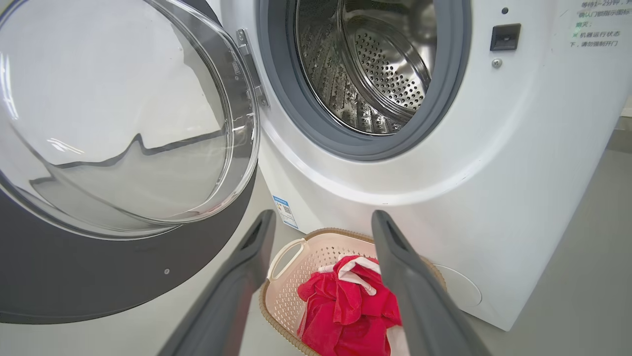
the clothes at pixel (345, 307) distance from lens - 40 centimeters.
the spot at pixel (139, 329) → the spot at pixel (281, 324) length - 40 centimeters.
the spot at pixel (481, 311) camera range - 39 centimeters.
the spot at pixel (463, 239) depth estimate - 34 centimeters.
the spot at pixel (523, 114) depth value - 22 centimeters.
